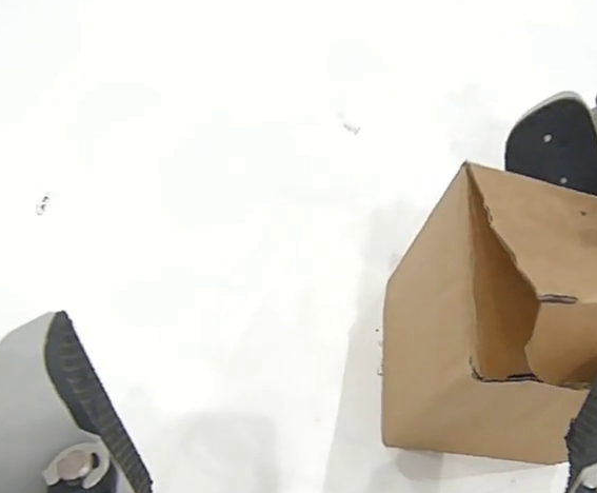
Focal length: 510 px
The point at [227, 38] sits 31.7 cm from the camera.
Between the point at [416, 20] and the point at [117, 447], the one more in the foreground is the point at [117, 447].
The distance from the camera to the point at [285, 79] is 30.6 cm.
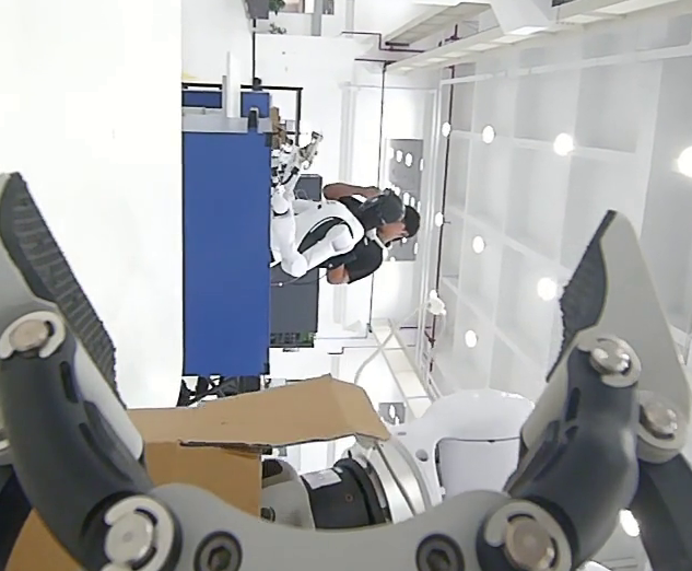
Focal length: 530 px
The point at [679, 189] sits 529.0 cm from the camera.
Between the point at [689, 268] and the point at [180, 527], the one more in the foreground is the point at [180, 527].
The distance from the camera to the point at [398, 135] is 731.7 cm.
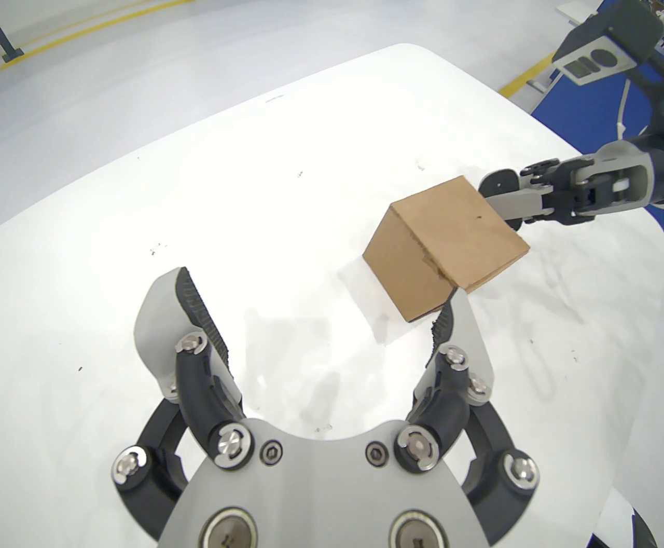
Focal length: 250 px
The point at [286, 225] sits 25.8 cm from the camera.
Between the point at [363, 67] and the point at [263, 412], the one more in the foreground is the point at [263, 412].
The distance from the camera to the point at [204, 221] is 24.6 cm.
